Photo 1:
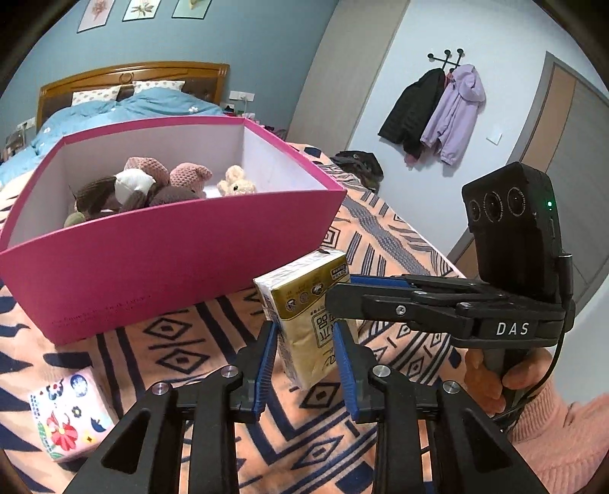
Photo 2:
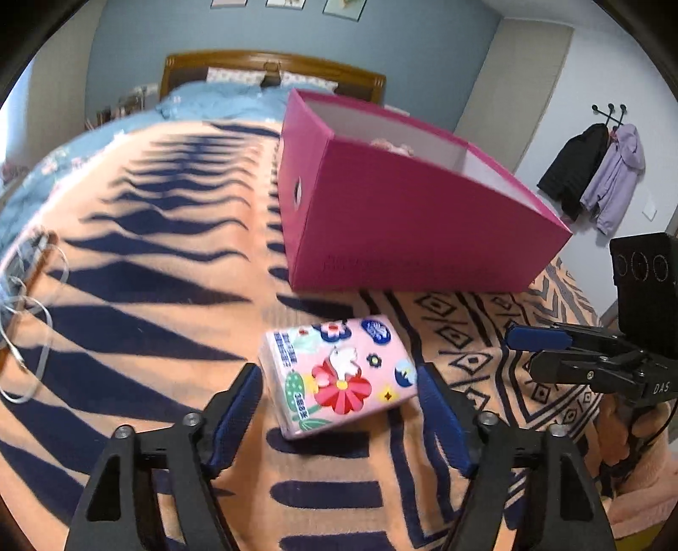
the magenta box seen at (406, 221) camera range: 14.8 cm
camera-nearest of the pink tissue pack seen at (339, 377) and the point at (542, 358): the pink tissue pack seen at (339, 377)
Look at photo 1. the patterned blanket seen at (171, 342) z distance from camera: 15.9 cm
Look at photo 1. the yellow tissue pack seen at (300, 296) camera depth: 11.8 cm
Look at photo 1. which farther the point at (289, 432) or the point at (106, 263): the point at (289, 432)
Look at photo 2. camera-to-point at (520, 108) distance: 121.3 cm
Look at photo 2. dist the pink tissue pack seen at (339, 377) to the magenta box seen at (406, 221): 9.7 cm
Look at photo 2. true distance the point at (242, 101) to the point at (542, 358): 145.9 cm
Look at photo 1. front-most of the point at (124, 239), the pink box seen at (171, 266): the point at (124, 239)
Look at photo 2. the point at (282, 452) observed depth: 10.6 cm
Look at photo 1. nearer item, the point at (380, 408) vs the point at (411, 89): the point at (380, 408)
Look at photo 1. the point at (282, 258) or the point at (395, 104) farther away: the point at (395, 104)
